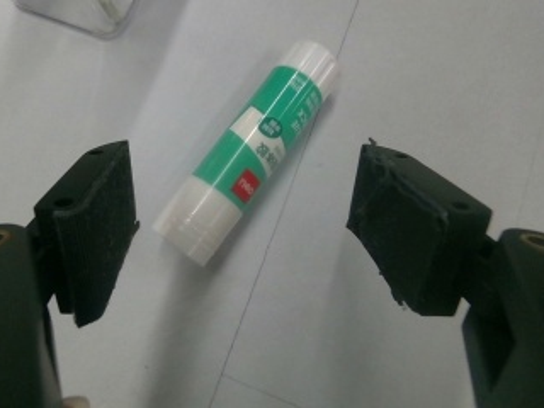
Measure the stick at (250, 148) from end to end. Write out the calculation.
Actual span ≈ 9.6 cm
Endpoints: (177, 247), (325, 48)
Span in the image = √((325 - 177)² + (247 - 48)²) = 248 px
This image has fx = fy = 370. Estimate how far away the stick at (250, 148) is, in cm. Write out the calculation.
Distance = focal length × actual span / span in the image = 370 × 9.6 / 248 = 14.3 cm
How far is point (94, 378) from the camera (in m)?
0.148
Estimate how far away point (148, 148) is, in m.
0.165
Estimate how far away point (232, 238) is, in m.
0.156
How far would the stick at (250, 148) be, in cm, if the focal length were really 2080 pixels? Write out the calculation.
Distance = focal length × actual span / span in the image = 2080 × 9.6 / 248 = 80.5 cm
